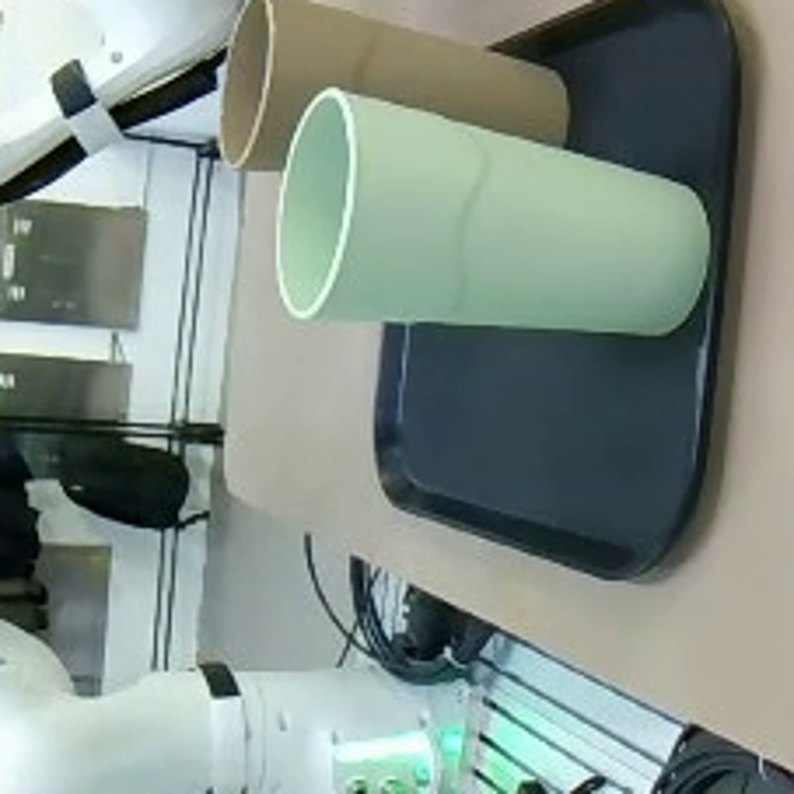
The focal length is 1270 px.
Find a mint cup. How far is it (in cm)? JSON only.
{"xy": [424, 218], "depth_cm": 43.5}
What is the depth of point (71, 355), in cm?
428.7
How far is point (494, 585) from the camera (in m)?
0.663
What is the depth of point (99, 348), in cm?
431.7
